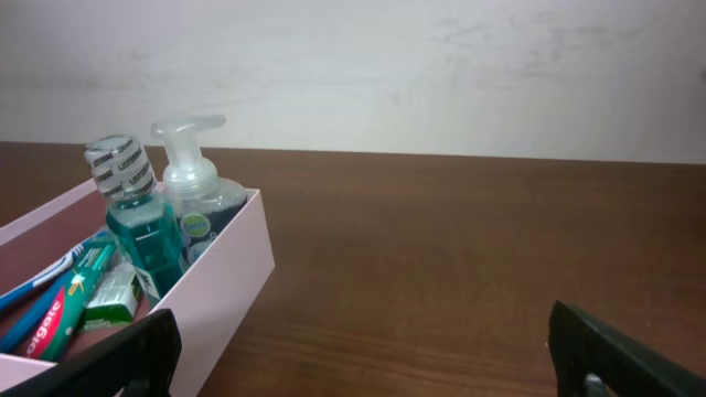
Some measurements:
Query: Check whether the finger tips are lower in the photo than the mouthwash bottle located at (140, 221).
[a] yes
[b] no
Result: [a] yes
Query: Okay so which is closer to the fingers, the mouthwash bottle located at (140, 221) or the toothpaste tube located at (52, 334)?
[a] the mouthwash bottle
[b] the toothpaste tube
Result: [a] the mouthwash bottle
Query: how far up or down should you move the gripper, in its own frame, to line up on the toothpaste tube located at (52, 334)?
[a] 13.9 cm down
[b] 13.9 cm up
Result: [a] 13.9 cm down
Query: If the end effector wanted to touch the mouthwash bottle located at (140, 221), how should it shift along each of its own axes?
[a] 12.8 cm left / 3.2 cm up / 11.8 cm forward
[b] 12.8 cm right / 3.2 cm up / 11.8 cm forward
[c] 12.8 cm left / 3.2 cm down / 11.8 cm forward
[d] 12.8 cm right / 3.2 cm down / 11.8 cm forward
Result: [c] 12.8 cm left / 3.2 cm down / 11.8 cm forward
